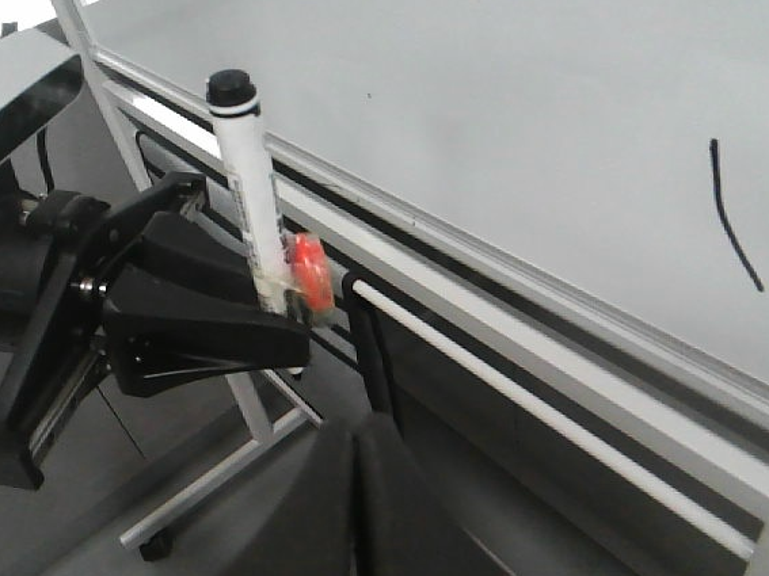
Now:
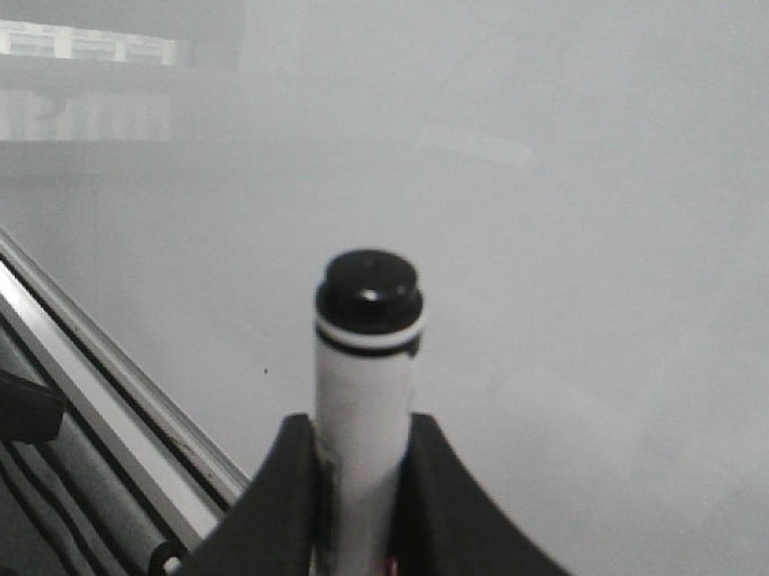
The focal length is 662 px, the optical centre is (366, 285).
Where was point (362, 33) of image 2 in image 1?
out of view
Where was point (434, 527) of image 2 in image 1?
on the gripper
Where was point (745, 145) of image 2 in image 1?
out of view
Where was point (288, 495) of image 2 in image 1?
on the gripper
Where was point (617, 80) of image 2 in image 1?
out of view
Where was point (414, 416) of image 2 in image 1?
on the gripper
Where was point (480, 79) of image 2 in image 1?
out of view
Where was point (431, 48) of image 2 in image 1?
out of view
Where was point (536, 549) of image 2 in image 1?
on the gripper
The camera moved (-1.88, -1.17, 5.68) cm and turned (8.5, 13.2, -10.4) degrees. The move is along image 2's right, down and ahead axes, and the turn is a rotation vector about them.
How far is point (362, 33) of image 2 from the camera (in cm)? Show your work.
Same point in image 1: out of view, so can't triangulate
Depth by eye ≈ 25.3 cm
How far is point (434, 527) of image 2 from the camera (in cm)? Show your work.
Same point in image 1: it moves with the camera, so can't triangulate
Depth by eye ≈ 7.9 cm
